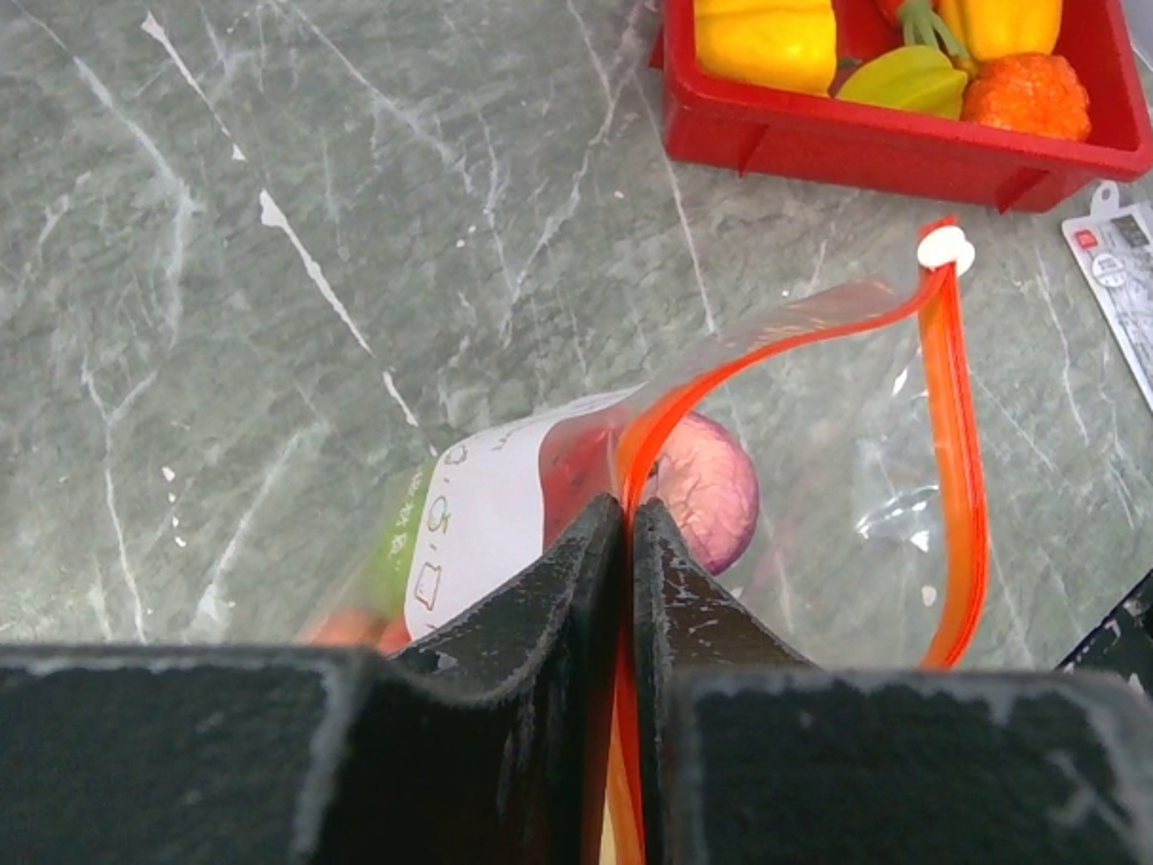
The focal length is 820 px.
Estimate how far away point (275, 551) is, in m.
0.355
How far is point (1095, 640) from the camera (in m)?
0.446
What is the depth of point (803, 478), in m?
0.432
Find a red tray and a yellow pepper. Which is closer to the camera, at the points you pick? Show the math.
Red tray: pixel (753, 129), depth ≈ 43.6 cm
Yellow pepper: pixel (1021, 29), depth ≈ 49.9 cm
Compare the depths: 43.6 < 49.9
Closer: red tray
